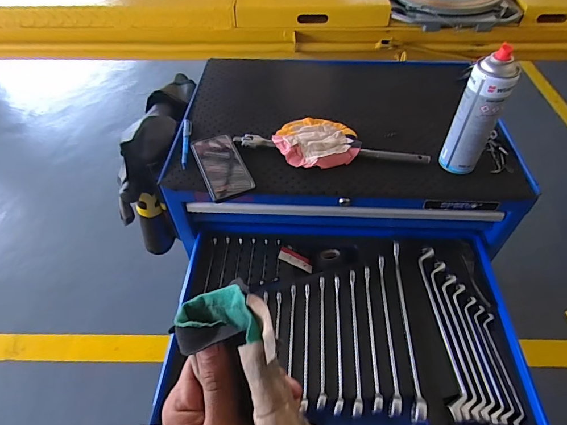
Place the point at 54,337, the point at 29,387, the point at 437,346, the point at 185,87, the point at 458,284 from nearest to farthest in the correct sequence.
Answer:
the point at 437,346, the point at 458,284, the point at 185,87, the point at 29,387, the point at 54,337

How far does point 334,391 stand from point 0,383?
133.6 cm

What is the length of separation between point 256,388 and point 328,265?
0.50m

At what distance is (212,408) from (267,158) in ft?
1.65

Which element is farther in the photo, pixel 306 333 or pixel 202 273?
pixel 202 273

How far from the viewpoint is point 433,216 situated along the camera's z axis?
66.0 cm

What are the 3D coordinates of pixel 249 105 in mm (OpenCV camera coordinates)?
(-72, -227, 786)

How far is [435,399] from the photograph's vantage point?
56.1 cm

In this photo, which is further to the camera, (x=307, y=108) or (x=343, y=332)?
(x=307, y=108)

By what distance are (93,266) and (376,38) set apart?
4.695 ft

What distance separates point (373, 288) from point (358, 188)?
19.1cm

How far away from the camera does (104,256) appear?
163.9cm

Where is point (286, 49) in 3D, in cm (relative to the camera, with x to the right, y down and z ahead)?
(1.0, -46.1, 103.8)

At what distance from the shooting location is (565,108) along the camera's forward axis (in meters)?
1.85

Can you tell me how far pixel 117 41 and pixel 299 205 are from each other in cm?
80.3

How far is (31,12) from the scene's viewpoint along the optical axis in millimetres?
1026

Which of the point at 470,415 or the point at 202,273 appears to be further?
the point at 202,273

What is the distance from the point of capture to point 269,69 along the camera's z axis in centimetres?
82.6

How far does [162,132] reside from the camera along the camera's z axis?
2.465ft

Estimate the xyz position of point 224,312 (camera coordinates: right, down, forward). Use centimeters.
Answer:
(-4.0, 6.8, 25.2)

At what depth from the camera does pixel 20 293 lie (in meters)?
1.59

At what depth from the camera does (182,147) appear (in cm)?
70.7

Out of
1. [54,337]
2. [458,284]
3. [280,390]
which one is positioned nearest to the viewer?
[280,390]
